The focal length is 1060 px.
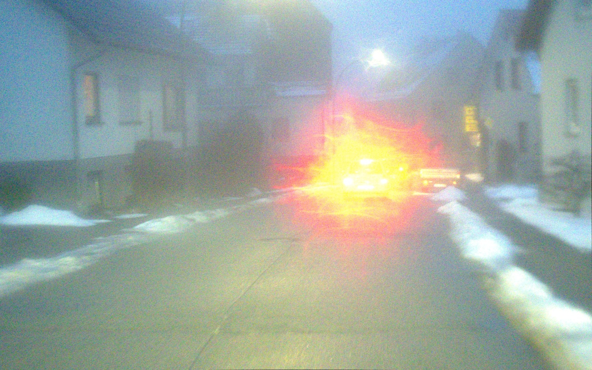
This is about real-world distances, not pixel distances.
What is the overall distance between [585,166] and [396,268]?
9.07 meters

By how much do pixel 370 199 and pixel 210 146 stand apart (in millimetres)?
5815

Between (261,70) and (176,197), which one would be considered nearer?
(176,197)

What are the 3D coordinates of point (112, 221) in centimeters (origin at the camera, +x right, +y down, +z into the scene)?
(-394, 87, 2285)

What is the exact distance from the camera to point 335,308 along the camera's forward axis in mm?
10917

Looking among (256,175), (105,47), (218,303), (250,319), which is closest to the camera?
(250,319)

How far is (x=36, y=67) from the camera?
24790mm

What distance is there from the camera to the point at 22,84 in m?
24.8

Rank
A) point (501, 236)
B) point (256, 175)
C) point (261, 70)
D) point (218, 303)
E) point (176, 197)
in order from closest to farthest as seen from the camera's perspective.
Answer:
point (218, 303) → point (501, 236) → point (176, 197) → point (256, 175) → point (261, 70)

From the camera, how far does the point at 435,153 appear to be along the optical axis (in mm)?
45004

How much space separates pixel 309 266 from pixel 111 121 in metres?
13.6

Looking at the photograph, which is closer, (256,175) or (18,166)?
(18,166)

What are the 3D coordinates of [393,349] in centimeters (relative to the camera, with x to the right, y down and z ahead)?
(80, 134, 850)

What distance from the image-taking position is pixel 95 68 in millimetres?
25942

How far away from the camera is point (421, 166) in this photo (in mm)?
45042

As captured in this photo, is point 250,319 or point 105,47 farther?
point 105,47

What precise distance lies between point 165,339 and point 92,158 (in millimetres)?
17011

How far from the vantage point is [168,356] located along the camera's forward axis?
27.0ft

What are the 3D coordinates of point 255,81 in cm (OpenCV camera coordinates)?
(-203, -526, 5602)

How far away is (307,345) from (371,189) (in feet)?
90.9

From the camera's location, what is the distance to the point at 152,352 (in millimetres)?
8470

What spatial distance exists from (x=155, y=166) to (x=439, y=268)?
13.9 meters

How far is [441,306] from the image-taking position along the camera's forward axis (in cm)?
1105
